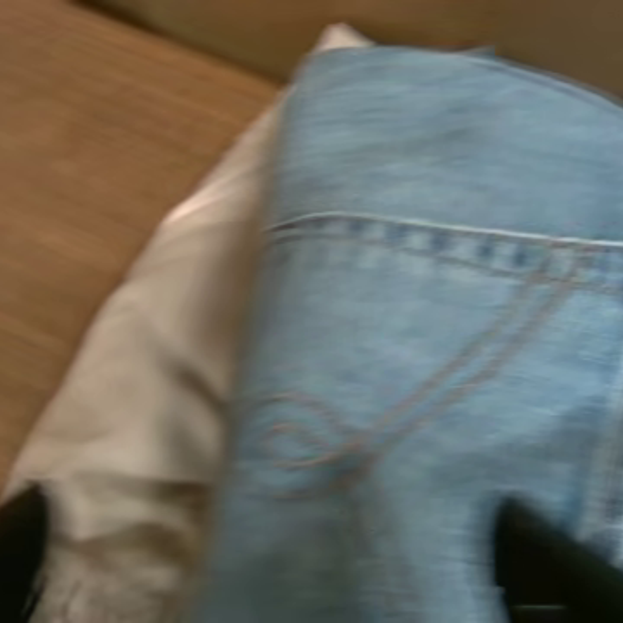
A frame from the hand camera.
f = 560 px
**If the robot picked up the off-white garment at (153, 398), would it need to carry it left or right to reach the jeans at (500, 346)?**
Right.

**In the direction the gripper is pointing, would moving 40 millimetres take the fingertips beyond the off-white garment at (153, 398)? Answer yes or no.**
No.

